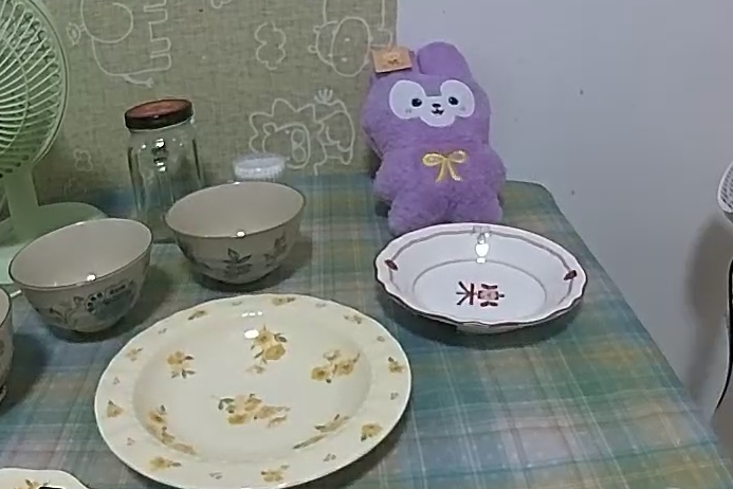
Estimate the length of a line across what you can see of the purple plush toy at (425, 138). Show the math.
Physical size ≈ 12.3 cm
Opposite edges: (374, 148), (489, 127)
Size in pixels = √((489 − 374)² + (148 − 127)²) = 117 px
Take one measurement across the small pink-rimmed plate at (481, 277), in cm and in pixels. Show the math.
Physical size ≈ 17.6 cm
Opposite edges: (378, 278), (586, 278)
Size in pixels = 586 − 378 = 208 px
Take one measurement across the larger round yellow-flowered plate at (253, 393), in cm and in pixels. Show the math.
Physical size ≈ 20.3 cm
Opposite edges: (98, 420), (409, 368)
Size in pixels = √((409 − 98)² + (420 − 368)²) = 315 px
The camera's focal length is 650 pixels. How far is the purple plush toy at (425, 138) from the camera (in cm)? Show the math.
Distance = focal length × physical size ÷ size in pixels = 650 × 12.3 ÷ 117 = 68.3 cm
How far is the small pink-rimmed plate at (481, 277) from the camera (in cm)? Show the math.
Distance = focal length × physical size ÷ size in pixels = 650 × 17.6 ÷ 208 = 55.0 cm
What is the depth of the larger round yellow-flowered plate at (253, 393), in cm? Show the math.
Distance = focal length × physical size ÷ size in pixels = 650 × 20.3 ÷ 315 = 41.9 cm
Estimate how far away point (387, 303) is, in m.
0.553
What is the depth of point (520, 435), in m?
0.410
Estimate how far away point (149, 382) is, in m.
0.434
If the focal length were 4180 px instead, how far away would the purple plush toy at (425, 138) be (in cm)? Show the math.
Distance = focal length × physical size ÷ size in pixels = 4180 × 12.3 ÷ 117 = 439.4 cm
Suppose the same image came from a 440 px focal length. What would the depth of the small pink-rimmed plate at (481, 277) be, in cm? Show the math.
Distance = focal length × physical size ÷ size in pixels = 440 × 17.6 ÷ 208 = 37.2 cm
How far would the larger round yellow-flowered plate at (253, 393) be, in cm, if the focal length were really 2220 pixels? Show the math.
Distance = focal length × physical size ÷ size in pixels = 2220 × 20.3 ÷ 315 = 143.1 cm
